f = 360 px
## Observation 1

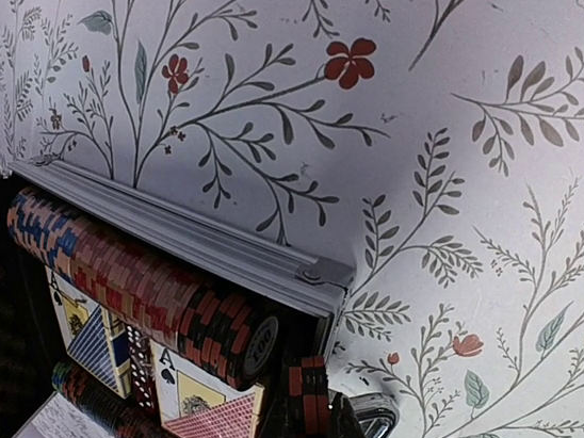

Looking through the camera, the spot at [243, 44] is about 5.0 in away.
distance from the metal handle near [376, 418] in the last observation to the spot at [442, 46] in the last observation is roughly 5.8 in
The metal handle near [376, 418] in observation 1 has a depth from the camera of 5.4 in.
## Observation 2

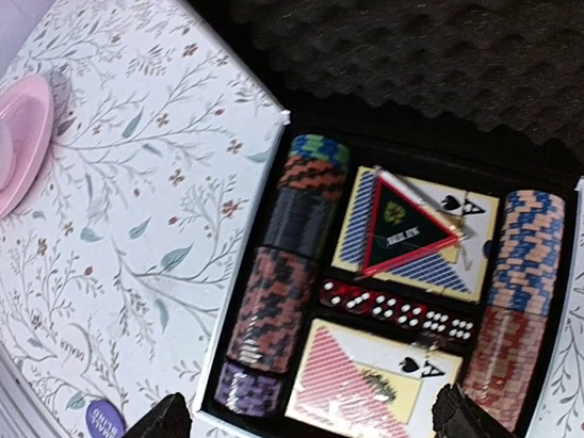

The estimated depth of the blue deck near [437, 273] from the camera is 7.7 in.
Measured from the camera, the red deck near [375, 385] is 7.4 in away.
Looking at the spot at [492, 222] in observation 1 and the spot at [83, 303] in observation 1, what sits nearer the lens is the spot at [492, 222] in observation 1.
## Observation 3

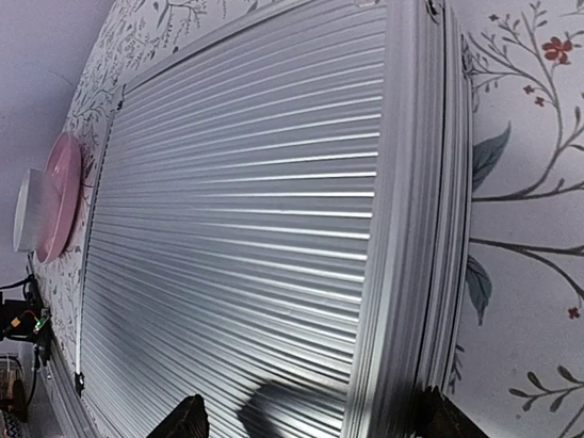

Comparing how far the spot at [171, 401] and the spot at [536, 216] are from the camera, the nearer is the spot at [536, 216].
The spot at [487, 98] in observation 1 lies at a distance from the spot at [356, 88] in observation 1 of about 1.7 in.
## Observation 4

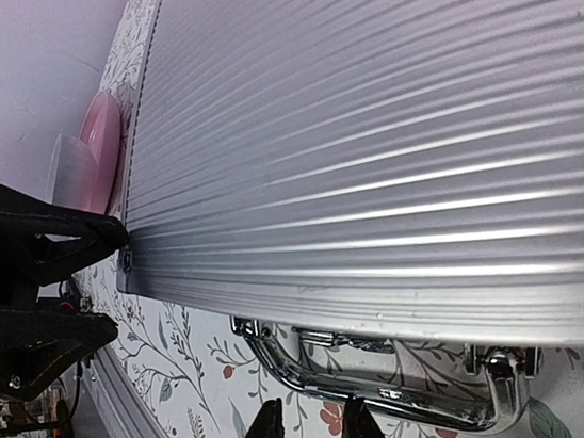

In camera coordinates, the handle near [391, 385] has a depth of 4.5 in.
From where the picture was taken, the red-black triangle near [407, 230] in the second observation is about 8.0 in away.
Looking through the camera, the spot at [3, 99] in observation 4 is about 19.8 in away.
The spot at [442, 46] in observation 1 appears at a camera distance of 3.9 in.
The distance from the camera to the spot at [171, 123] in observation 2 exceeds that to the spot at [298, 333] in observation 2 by 3.8 in.
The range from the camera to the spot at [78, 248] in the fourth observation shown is 5.8 in.
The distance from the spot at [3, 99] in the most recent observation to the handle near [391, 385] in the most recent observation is 29.4 in.
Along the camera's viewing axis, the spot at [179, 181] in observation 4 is 4.4 in out.
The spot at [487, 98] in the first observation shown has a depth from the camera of 3.9 in.
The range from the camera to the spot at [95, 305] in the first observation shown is 7.1 in.
